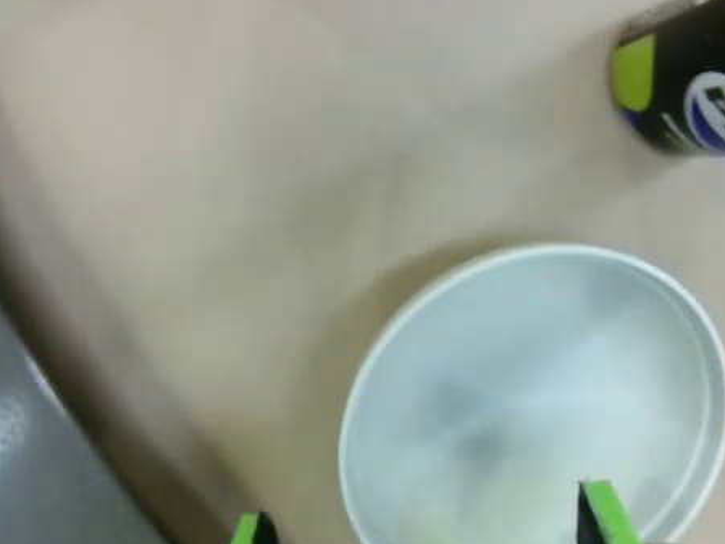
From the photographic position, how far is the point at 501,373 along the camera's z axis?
0.17m

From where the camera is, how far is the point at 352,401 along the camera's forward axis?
161 mm

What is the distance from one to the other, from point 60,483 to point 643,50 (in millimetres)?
235

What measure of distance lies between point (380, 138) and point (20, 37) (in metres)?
0.12

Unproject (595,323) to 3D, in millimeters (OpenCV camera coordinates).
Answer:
(72, 16, 172)

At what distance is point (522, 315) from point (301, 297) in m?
0.07

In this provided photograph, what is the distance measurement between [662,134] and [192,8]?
150 millimetres

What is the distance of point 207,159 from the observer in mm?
171

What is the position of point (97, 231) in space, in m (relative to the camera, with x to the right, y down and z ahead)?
(-0.082, -0.013, 0.170)

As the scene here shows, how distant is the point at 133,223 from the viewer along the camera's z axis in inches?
6.75

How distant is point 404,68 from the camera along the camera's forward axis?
6.75 inches

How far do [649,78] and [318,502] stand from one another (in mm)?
172

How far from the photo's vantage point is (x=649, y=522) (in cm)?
17.8

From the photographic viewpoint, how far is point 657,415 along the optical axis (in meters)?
0.18

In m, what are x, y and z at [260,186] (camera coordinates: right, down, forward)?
(-0.031, -0.026, 0.174)

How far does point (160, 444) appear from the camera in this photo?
0.594ft

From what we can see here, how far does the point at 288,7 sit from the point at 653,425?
0.595ft

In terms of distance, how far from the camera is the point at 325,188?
0.575ft

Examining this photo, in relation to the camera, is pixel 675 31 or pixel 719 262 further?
pixel 719 262
